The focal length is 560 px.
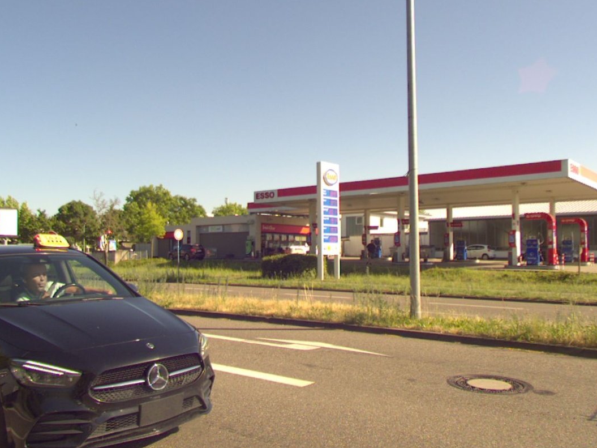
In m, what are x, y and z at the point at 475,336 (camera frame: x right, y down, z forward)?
(2.68, 1.66, 8.78)

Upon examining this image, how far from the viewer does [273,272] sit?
3327cm

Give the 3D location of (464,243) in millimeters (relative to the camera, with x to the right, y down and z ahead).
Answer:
(13648, 1614, 47715)

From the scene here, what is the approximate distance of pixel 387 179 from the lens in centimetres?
3862

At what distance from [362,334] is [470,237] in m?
52.0

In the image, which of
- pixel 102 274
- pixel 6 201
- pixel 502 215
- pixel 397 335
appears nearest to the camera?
pixel 102 274

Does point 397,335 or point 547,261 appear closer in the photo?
point 397,335

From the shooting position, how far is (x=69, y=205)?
2809 inches

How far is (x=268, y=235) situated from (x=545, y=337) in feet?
160

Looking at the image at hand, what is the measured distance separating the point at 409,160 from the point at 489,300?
12751 mm

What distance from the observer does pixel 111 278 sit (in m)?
5.45

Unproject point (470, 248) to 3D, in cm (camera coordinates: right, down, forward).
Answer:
(1657, 230, 5594)

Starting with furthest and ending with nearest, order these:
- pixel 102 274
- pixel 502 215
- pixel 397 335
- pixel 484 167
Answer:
pixel 502 215 > pixel 484 167 > pixel 397 335 > pixel 102 274

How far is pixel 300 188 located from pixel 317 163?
11.5 meters

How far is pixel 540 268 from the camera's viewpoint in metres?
35.4

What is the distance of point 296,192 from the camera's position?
4321 centimetres

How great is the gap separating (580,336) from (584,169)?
3001 centimetres

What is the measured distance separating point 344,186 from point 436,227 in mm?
25600

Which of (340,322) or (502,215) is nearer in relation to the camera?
(340,322)

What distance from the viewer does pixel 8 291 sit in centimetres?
641

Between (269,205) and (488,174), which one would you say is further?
(269,205)

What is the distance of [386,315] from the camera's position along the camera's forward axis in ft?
33.2

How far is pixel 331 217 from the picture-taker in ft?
105
